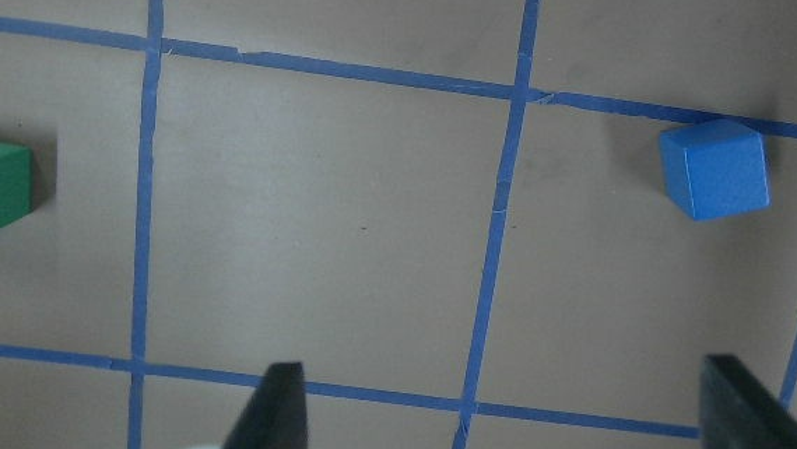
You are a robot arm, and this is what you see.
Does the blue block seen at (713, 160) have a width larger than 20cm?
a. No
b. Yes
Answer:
a.
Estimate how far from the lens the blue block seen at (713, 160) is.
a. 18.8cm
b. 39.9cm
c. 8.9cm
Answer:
b.
